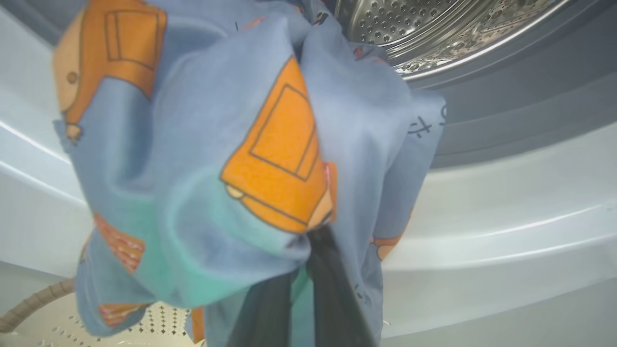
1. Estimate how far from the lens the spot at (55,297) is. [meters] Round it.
Approx. 0.17 m.
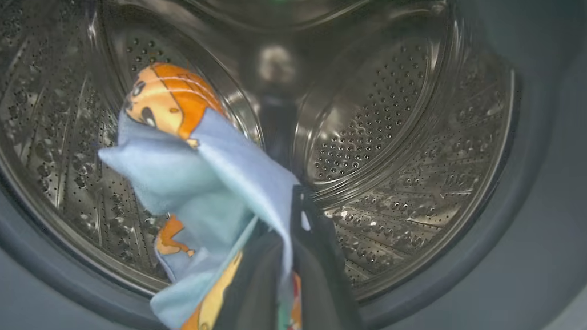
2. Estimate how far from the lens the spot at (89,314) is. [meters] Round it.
Approx. 0.20 m.
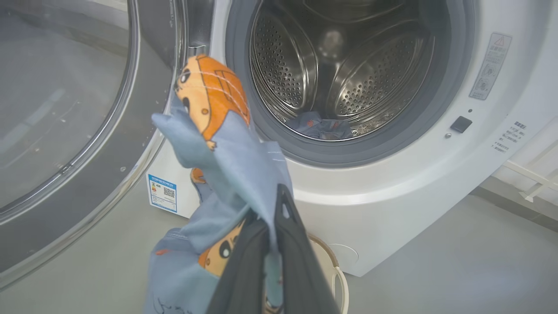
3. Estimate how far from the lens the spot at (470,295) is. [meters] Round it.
Approx. 0.65 m.
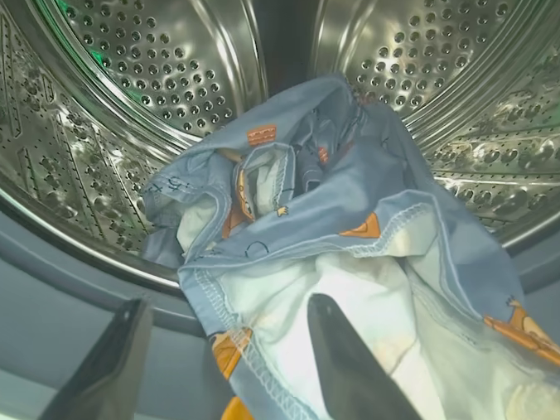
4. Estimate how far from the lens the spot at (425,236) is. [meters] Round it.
Approx. 0.15 m.
